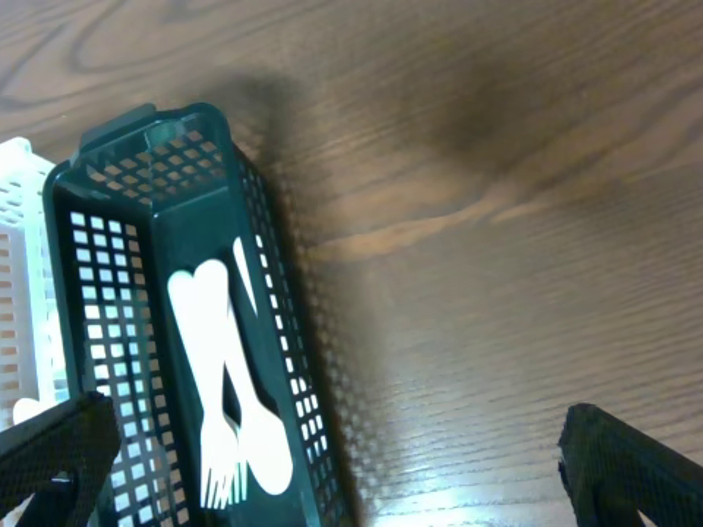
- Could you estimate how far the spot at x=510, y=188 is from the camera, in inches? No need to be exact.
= 12
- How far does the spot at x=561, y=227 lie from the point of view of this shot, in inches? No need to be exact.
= 11
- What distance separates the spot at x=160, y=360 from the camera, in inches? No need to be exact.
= 13
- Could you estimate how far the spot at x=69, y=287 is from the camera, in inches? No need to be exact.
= 11
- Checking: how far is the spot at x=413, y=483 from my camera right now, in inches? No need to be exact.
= 11
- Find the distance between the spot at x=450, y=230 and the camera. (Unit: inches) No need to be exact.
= 12
